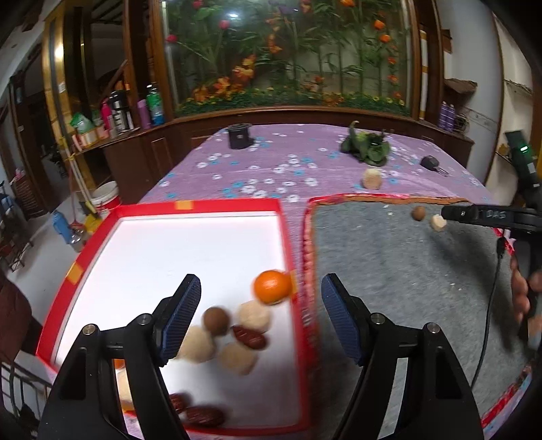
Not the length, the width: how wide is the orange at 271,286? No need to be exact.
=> roughly 3 cm
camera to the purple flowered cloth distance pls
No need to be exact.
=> I'd say 43 cm.
